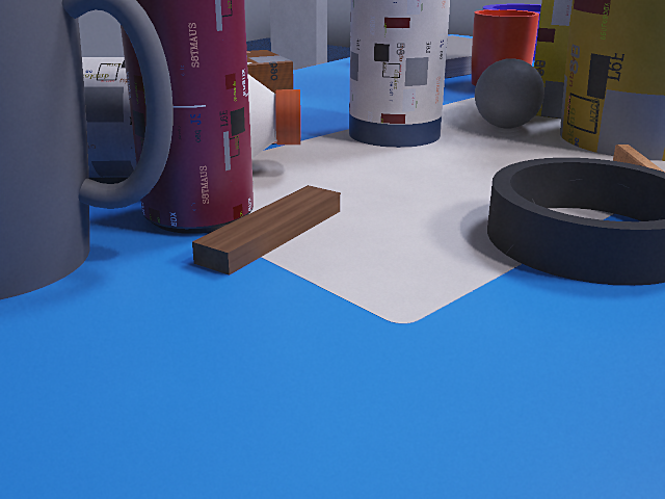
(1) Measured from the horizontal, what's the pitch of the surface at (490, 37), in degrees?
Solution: 89
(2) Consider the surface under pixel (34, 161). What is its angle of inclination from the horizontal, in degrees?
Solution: 85
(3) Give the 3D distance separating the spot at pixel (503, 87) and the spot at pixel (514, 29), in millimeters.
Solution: 148
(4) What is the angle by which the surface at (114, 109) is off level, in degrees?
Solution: 69
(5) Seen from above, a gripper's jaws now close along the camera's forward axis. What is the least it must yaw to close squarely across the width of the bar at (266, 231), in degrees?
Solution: 57
